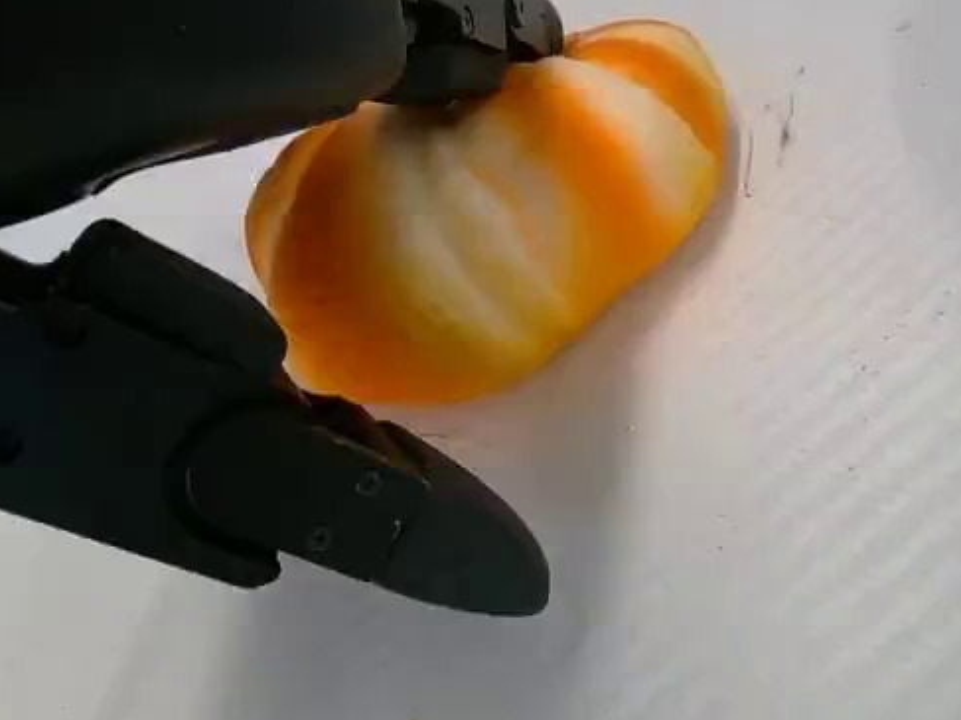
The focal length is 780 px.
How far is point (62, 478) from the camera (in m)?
0.081
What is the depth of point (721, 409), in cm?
13.5
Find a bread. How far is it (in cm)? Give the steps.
Position in the image: (496, 210)
Opposite edges: (466, 107), (551, 359)
Size in pixels = √((551 - 466)² + (359 - 107)²) = 266 px
Physical size ≈ 5.1 cm
Distance from the camera = focal length · physical size / size in pixels = 780 · 5.1 / 266 = 15.0 cm
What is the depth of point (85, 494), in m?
0.082
